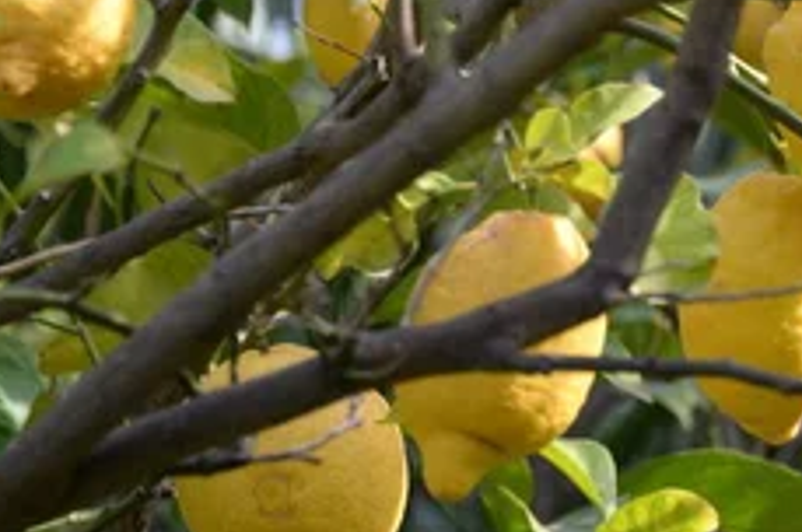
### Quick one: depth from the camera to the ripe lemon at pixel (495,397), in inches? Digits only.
51.5

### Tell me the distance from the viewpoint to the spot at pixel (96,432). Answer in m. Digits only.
1.220

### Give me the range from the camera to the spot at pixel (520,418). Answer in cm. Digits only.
131.8

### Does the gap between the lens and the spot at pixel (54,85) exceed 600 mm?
Yes

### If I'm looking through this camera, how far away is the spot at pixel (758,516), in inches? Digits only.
63.0

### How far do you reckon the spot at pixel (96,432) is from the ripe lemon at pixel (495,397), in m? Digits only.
0.140

